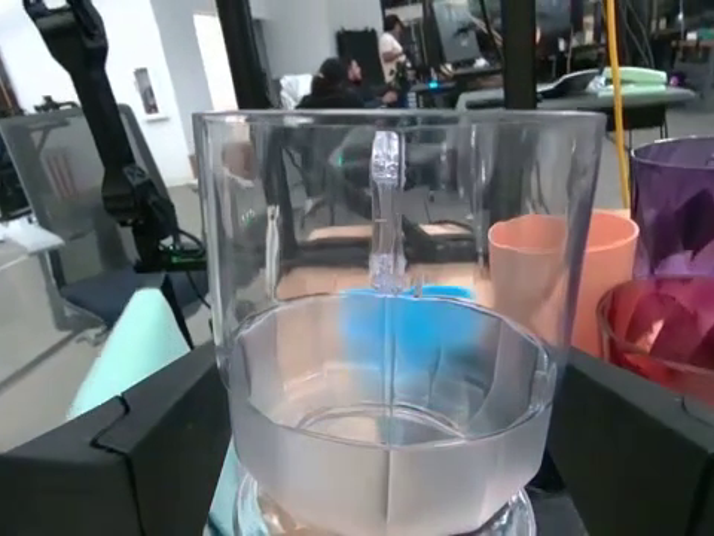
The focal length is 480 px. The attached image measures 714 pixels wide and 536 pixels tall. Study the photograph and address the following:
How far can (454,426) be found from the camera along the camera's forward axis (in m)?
0.077

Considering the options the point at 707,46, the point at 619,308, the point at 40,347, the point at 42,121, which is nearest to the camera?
the point at 619,308

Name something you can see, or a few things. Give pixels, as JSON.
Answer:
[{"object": "clear glass mug", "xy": [381, 371]}]

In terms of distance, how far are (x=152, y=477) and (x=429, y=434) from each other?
42 millimetres

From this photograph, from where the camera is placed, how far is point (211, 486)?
0.086 meters

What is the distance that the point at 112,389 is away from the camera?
17.0cm

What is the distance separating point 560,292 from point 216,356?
0.062 m

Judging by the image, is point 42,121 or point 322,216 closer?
point 322,216

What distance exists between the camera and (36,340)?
2.588 m

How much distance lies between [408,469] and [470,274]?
0.108 ft

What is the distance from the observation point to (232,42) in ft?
2.113

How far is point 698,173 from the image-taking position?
10.53 inches

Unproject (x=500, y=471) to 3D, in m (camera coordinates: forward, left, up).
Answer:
(0.083, -0.025, -0.035)

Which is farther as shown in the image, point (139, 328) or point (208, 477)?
point (139, 328)

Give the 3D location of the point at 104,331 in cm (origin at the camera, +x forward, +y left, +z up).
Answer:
(155.4, 82.5, -20.7)

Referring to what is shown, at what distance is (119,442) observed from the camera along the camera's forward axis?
0.061m

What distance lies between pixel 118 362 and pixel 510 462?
0.159 meters

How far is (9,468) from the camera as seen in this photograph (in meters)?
0.042
